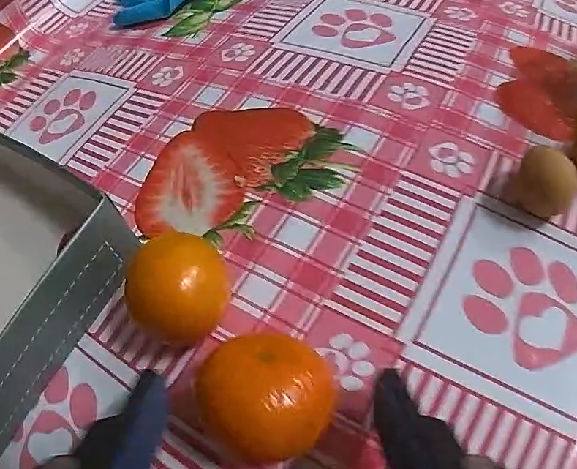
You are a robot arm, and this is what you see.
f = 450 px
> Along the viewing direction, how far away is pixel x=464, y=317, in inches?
5.4 in
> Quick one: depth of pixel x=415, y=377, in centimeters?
12.9 cm
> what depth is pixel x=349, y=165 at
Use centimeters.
17.8 cm
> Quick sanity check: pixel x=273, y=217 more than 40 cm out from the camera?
no
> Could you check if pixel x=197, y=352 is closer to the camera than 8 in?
yes
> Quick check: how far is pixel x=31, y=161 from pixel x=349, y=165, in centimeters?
13.3 cm
